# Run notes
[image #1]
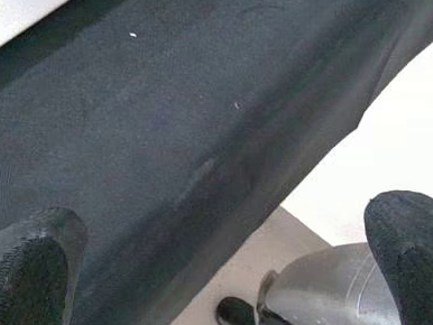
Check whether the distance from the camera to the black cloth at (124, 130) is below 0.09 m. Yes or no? no
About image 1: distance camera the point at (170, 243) approx. 0.178 m
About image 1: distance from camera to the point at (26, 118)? approx. 0.178 m
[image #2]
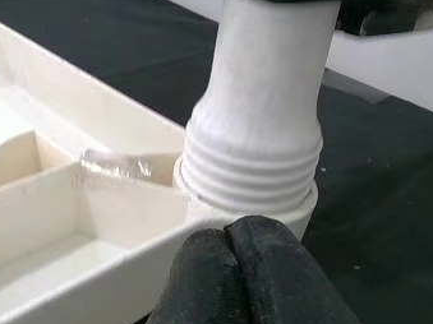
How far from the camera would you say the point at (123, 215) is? approx. 0.217 m
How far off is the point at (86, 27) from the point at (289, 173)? approx. 0.349 m
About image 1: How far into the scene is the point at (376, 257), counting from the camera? approx. 0.099 m
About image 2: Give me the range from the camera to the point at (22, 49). approx. 0.331 m
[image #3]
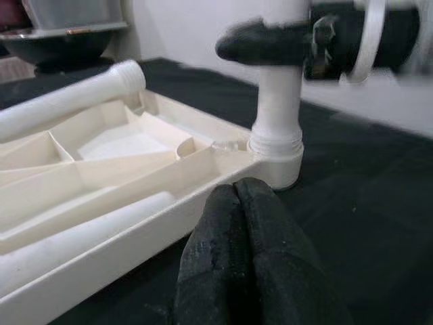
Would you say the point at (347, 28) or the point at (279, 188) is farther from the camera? the point at (279, 188)
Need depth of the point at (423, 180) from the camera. approx. 0.304 m
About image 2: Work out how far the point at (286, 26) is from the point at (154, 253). approx. 0.087 m
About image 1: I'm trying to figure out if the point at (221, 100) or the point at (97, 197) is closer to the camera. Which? the point at (97, 197)
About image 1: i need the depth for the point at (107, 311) approx. 0.163 m
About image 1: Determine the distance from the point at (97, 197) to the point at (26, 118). approx. 0.045 m
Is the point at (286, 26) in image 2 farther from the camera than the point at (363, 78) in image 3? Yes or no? no
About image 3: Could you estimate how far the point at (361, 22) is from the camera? approx. 0.185 m
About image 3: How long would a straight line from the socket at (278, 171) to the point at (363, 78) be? approx. 0.110 m
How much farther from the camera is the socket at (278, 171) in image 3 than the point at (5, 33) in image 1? 0.085 m
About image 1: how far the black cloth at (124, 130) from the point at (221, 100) approx. 0.044 m
